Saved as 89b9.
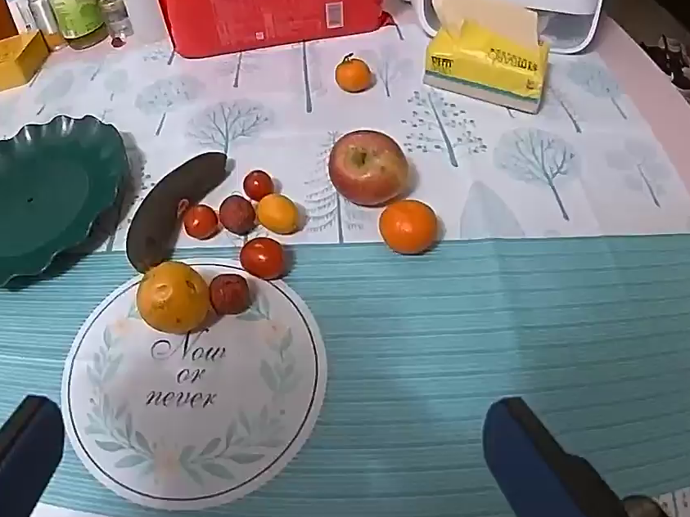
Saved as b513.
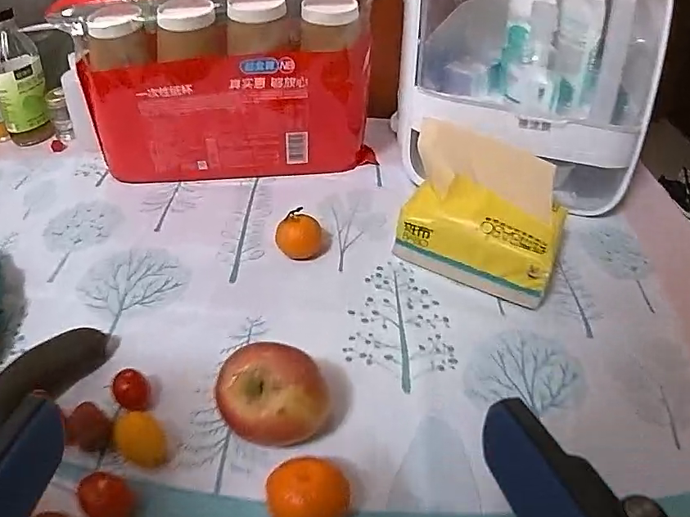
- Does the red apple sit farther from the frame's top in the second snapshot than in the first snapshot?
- Yes
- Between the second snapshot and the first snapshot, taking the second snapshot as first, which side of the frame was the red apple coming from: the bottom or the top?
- The bottom
